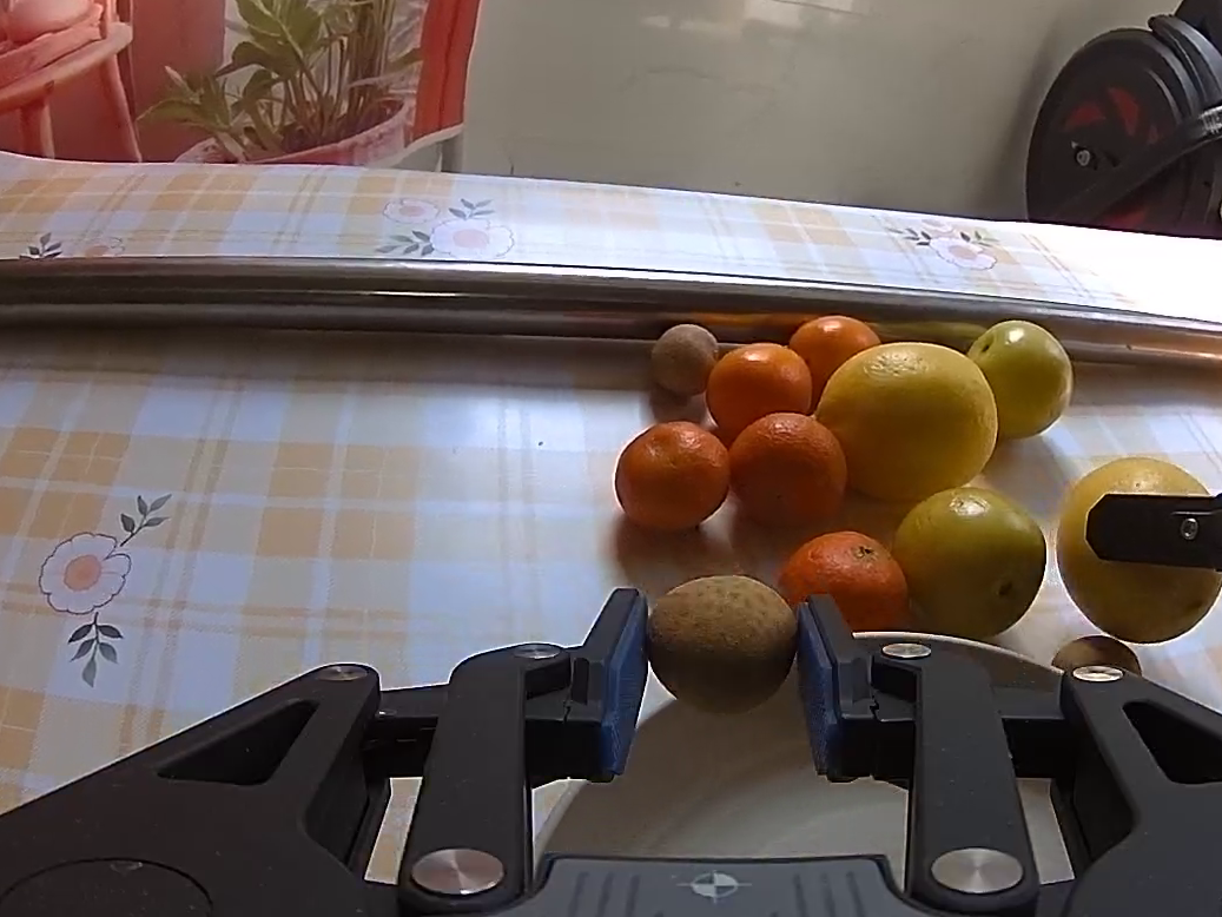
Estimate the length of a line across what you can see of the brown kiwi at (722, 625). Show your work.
Actual size ≈ 2.2 cm
Edges: (722, 575), (722, 713)
Size in pixels = 713 - 575 = 138 px
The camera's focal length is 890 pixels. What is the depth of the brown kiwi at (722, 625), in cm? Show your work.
Distance from the camera = focal length · actual size / size in pixels = 890 · 2.2 / 138 = 14.2 cm
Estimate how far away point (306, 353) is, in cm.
30.3
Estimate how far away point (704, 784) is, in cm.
19.1
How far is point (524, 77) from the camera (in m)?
1.314
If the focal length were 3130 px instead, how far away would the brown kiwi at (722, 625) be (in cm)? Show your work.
Distance from the camera = focal length · actual size / size in pixels = 3130 · 2.2 / 138 = 49.9 cm
